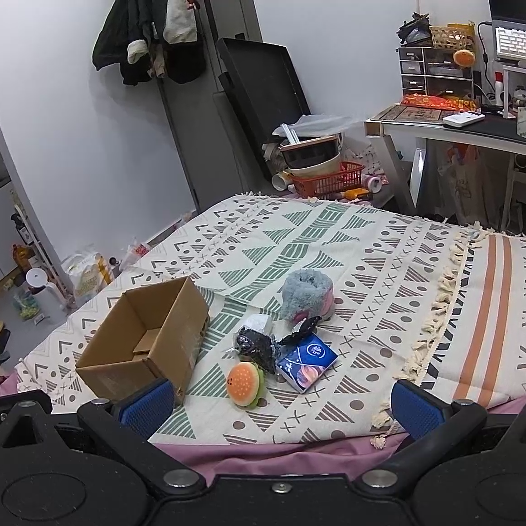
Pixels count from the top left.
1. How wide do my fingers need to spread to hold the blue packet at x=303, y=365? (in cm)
7.2
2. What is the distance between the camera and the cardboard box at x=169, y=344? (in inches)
17.9
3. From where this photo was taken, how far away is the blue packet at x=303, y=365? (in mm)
448
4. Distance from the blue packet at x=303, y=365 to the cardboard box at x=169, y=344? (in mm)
187
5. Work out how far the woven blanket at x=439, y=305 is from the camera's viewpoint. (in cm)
50.9
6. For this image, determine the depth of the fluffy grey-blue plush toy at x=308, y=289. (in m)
0.504
